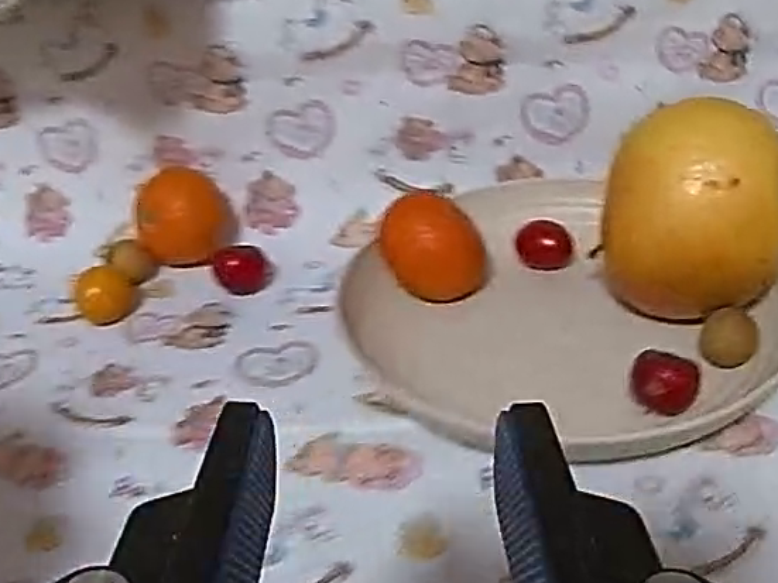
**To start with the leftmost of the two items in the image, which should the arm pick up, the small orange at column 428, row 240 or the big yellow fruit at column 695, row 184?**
the small orange

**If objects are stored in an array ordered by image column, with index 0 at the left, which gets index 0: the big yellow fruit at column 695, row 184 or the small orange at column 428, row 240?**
the small orange

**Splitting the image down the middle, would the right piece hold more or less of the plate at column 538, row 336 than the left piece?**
more

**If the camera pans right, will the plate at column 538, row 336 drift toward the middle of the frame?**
yes

